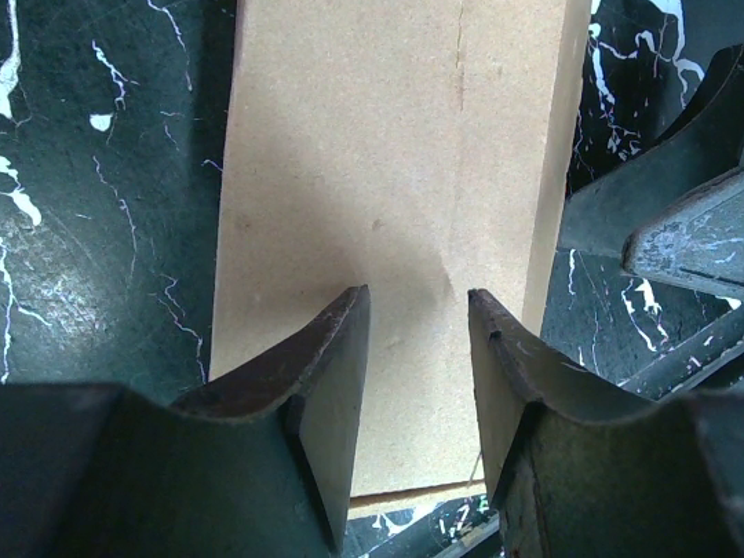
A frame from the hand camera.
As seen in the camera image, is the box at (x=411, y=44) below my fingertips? Nope
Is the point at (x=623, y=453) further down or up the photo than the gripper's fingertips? Down
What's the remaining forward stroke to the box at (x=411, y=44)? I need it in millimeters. 49
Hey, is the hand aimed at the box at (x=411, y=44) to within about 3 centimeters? Nope
